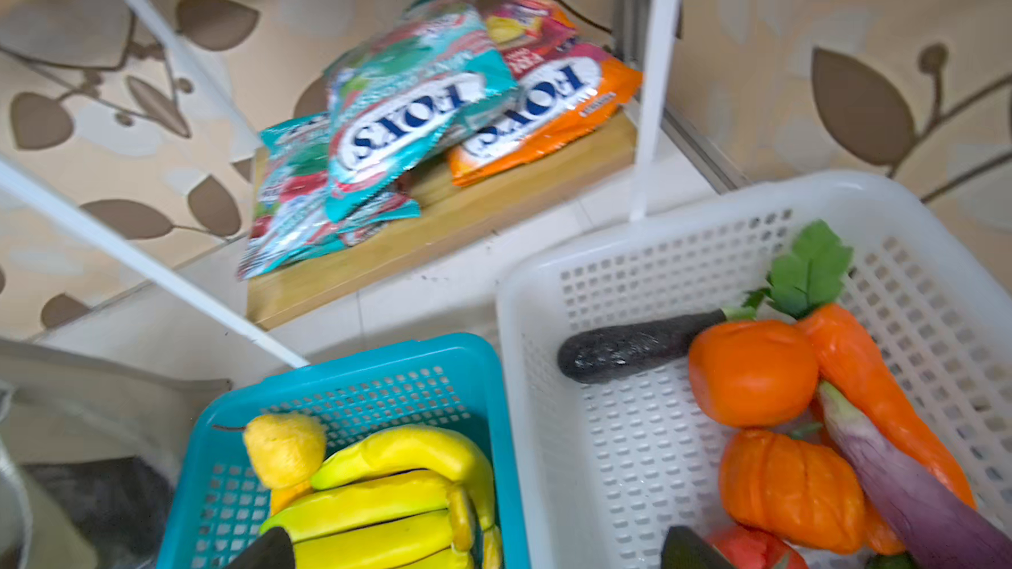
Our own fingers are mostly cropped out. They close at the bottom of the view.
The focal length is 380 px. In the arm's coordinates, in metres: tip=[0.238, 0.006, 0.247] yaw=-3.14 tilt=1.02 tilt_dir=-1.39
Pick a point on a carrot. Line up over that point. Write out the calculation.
Carrot: at (854, 369)
Going straight down, the gripper lands at: (543, 558)
Offset right in the image ≈ 0.199 m
Offset up in the image ≈ 0.096 m
Image right, in the arm's axes = (cos(yaw), sin(yaw)) = (cos(-3.14), sin(-3.14)) = (-1.000, -0.002)
Image up, in the arm's axes = (-sin(yaw), cos(yaw)) = (0.002, -1.000)
Move = offset right · image right + offset up · image up = 0.199 · (-1.000, -0.002) + 0.096 · (0.002, -1.000) = (-0.199, -0.096) m
Target = tip + move = (0.238, 0.006) + (-0.199, -0.096) = (0.039, -0.090) m
Length of the move = √((-0.199)² + (-0.096)²) = 0.221 m
Already lined up (within 0.02 m)? 0.221 ≥ 0.02, so no
